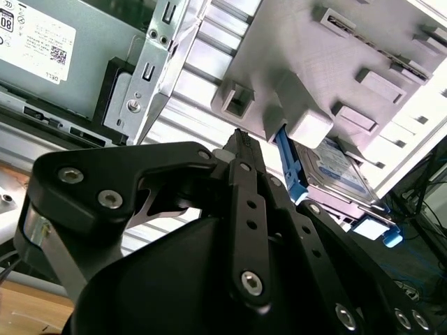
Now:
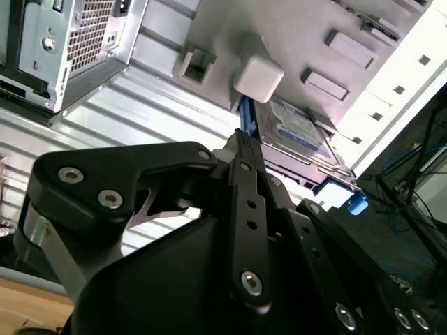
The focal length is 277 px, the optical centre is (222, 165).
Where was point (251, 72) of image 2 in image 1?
[304, 124]
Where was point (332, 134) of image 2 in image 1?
[361, 163]
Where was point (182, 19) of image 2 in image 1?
[223, 57]
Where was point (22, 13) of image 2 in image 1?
[113, 81]
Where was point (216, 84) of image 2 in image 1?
[253, 115]
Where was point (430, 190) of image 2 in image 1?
[438, 199]
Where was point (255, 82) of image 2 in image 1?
[307, 132]
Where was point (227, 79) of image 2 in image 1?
[262, 110]
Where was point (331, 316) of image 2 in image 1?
on the gripper
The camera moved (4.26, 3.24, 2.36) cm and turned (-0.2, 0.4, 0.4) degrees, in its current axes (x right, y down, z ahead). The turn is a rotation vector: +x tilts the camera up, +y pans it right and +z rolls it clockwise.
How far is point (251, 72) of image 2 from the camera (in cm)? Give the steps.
In image 1: (304, 124)
Lens distortion: small
With the camera's turn undone = (304, 124) rotated by (0.2, -0.4, -0.4) degrees = (302, 123)
Disparity in x = 302 - 251 = 51 px
Pixels from centre = 302 - 222 = 80 px
Depth = (focal length * move right - pixels from centre * move ahead) / disparity = (277 * 4.26 - 80 * 2.36) / 51 = (1180.02 - 188.8) / 51 = 991.22 / 51 = 19.4 cm
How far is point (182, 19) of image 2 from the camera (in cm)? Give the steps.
In image 1: (223, 57)
Lens distortion: small
With the camera's turn undone = (223, 57) rotated by (0.2, -0.4, -0.4) degrees = (220, 56)
Disparity in x = 220 - 182 = 38 px
Pixels from centre = 220 - 222 = -2 px
Depth = (focal length * move right - pixels from centre * move ahead) / disparity = (277 * 4.26 - (-2) * 2.36) / 38 = (1180.02 - (-4.72)) / 38 = 1184.74 / 38 = 31.2 cm
